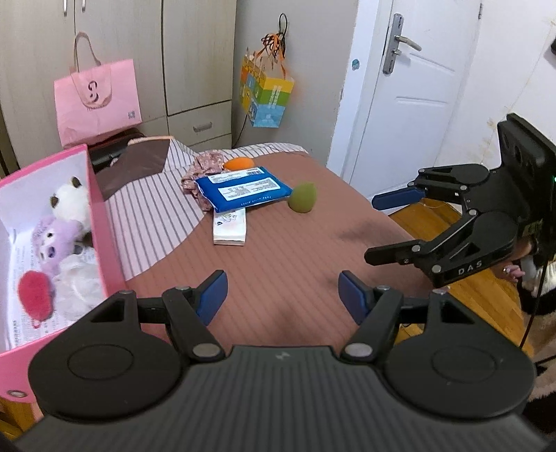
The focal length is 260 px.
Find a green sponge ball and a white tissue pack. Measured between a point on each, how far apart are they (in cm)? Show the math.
Green sponge ball: at (303, 197), depth ≈ 37.7 cm
White tissue pack: at (230, 228), depth ≈ 33.2 cm
Difference in the image plane ≈ 10.7 cm
Depth difference = 37.7 - 33.2 = 4.5 cm
Distance = sqrt(difference in the image plane^2 + depth difference^2) = sqrt(10.7^2 + 4.5^2) = 11.6 cm
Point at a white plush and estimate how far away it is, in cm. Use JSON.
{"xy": [70, 202], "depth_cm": 26.4}
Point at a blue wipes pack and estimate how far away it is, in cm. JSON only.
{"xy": [244, 188], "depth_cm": 36.7}
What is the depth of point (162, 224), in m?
0.35
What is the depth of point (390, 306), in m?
0.09
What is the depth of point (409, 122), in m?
0.97
